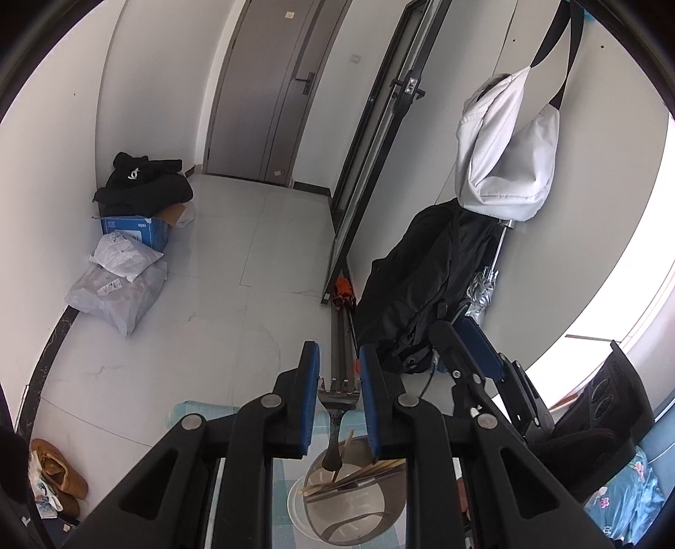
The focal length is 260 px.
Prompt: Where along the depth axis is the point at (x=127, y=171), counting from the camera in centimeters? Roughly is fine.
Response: 76 centimetres.

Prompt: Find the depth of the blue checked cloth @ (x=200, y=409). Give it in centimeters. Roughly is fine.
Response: 32 centimetres.

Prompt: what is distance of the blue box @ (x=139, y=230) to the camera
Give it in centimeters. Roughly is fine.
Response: 88 centimetres.

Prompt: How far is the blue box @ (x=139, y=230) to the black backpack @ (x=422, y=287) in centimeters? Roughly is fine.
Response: 113 centimetres.

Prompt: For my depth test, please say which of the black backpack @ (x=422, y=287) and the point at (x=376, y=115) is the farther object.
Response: The point at (x=376, y=115).

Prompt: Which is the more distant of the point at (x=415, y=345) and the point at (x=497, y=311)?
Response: The point at (x=415, y=345).

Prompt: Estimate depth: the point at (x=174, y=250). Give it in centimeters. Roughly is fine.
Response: 116 centimetres.

